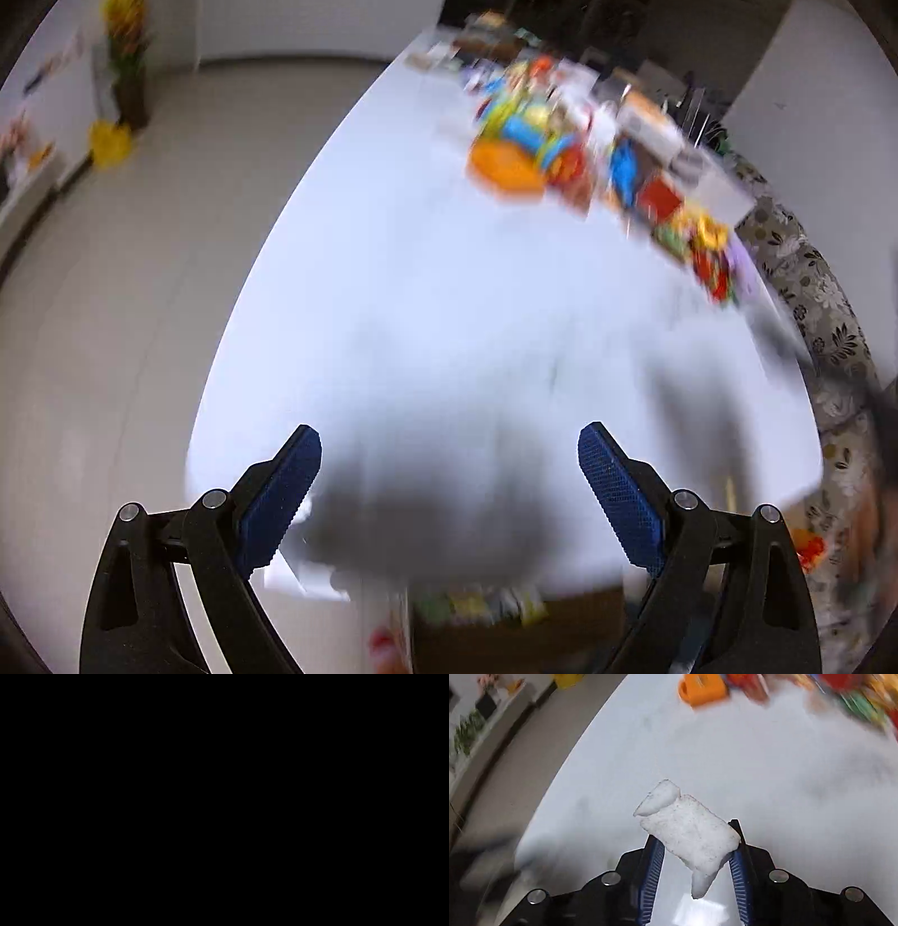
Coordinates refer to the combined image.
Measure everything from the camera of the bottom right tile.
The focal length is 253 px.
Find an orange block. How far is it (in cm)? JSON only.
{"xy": [704, 686], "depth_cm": 34.4}
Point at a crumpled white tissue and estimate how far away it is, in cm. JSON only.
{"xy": [690, 834], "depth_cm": 10.8}
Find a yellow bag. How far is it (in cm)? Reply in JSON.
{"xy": [566, 674], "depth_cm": 221.7}
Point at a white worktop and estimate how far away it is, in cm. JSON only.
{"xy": [776, 764], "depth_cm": 27.0}
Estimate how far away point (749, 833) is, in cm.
23.4
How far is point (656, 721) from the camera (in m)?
0.367
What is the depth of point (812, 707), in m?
0.298
